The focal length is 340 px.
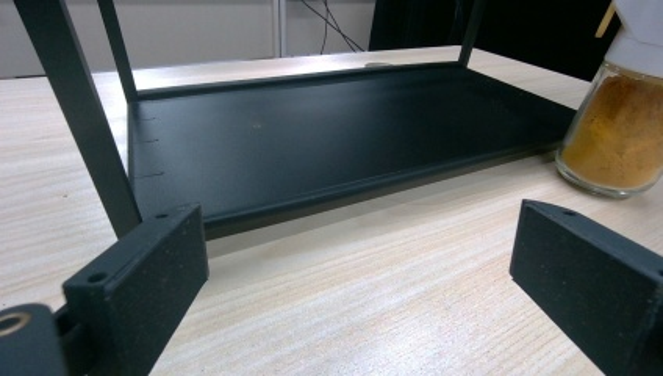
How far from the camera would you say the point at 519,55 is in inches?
35.86

